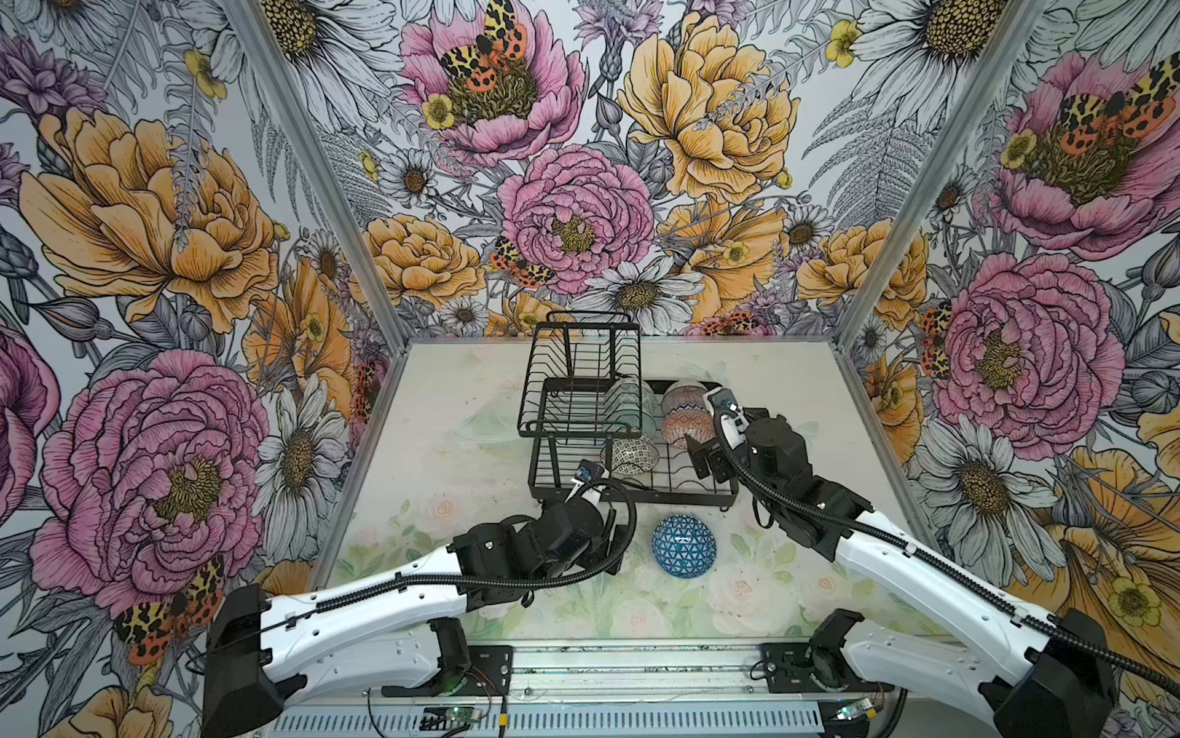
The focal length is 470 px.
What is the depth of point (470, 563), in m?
0.51
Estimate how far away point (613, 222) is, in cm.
102.2
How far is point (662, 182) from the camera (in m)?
0.96
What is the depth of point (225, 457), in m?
0.70
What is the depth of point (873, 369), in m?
1.16
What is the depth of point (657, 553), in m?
0.86
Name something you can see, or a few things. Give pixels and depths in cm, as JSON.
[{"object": "green geometric pattern bowl", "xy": [634, 403], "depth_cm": 79.1}, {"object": "brown diamond pattern bowl", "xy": [635, 454], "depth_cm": 99.1}]
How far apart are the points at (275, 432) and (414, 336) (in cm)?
51.8
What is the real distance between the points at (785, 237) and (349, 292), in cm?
98.4
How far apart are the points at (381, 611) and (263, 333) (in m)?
0.56
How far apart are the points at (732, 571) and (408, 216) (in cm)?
97.5
